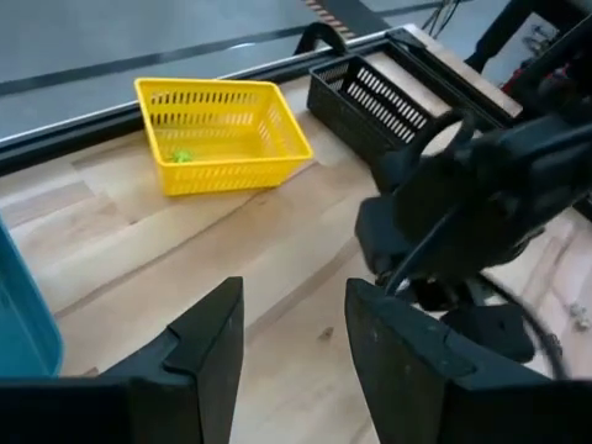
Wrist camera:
- closer one (pixel 47,201, pixel 543,318): pixel 47,201
- closer one (pixel 223,180, pixel 286,354): pixel 286,354
- closer one (pixel 307,363, pixel 336,255): pixel 307,363
- est. distance pixel 83,57 to pixel 286,354 (inches): 71
- lens-to-pixel 83,57 distance (inches): 65
- d(pixel 543,318, pixel 307,363) (inches): 12
